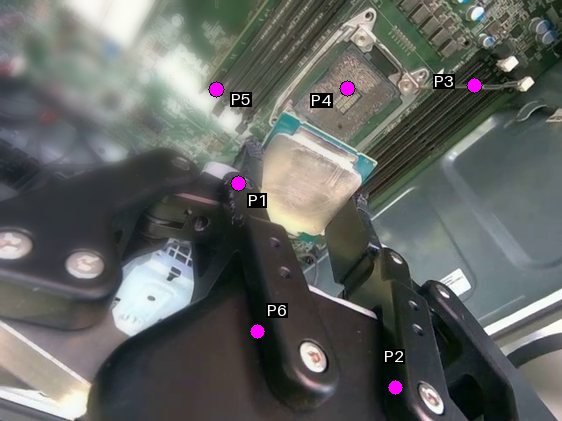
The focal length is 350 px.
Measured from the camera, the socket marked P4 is 9.7in away.
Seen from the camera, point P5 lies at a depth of 9.8in.
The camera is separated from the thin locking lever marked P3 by 9.5in.
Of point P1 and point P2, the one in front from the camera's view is point P2.
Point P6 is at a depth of 2.7in.
